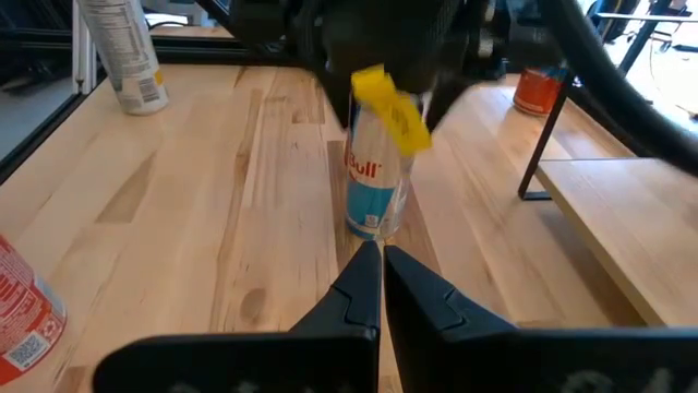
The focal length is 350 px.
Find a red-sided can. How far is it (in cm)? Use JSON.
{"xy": [33, 311], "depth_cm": 21.0}
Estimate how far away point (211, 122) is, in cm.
44.8
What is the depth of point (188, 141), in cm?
41.4
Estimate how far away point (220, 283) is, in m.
0.278
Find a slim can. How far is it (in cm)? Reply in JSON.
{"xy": [115, 16], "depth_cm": 37.1}
